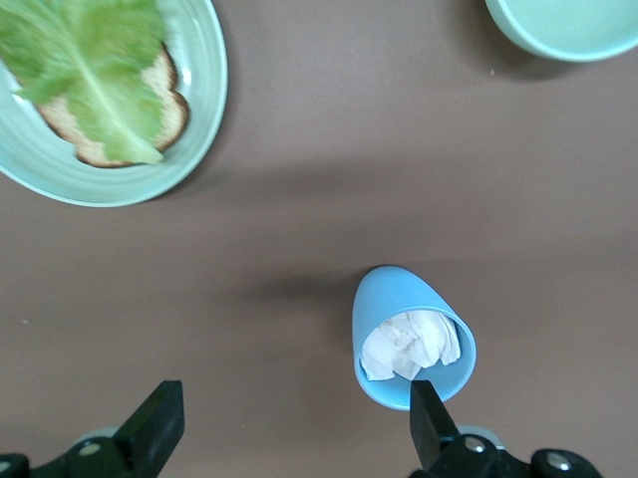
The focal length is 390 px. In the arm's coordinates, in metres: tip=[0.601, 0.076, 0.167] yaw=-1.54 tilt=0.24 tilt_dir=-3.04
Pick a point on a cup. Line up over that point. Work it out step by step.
Cup: pixel (391, 291)
Going straight down, the gripper lands at: (305, 249)
Error right in the picture ≈ 0.062 m
Error up in the picture ≈ -0.012 m
Picture right, in the arm's axes = (cos(yaw), sin(yaw)) = (cos(-1.54), sin(-1.54)) = (0.031, -1.000)
Picture up, in the arm's axes = (-sin(yaw), cos(yaw)) = (1.000, 0.031)
Move = error right × picture right + error up × picture up = 0.062 × (0.031, -1.000) + (-0.012) × (1.000, 0.031) = (-0.010, -0.062) m
Target = tip + move = (0.601, 0.076) + (-0.010, -0.062) = (0.591, 0.014) m
Distance to move = √((-0.010)² + (-0.062)²) = 0.063 m
Lined up before the move (within 0.02 m)? 0.063 ≥ 0.02, so no
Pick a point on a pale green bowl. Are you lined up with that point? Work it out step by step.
Pale green bowl: pixel (568, 30)
Going straight down, the gripper lands at: (305, 249)
Error right in the picture ≈ 0.189 m
Error up in the picture ≈ 0.162 m
Picture right, in the arm's axes = (cos(yaw), sin(yaw)) = (cos(-1.54), sin(-1.54)) = (0.031, -1.000)
Picture up, in the arm's axes = (-sin(yaw), cos(yaw)) = (1.000, 0.031)
Move = error right × picture right + error up × picture up = 0.189 × (0.031, -1.000) + 0.162 × (1.000, 0.031) = (0.168, -0.184) m
Target = tip + move = (0.601, 0.076) + (0.168, -0.184) = (0.769, -0.108) m
Distance to move = √(0.168² + (-0.184)²) = 0.249 m
Lined up (within 0.02 m)? 0.249 ≥ 0.02, so no
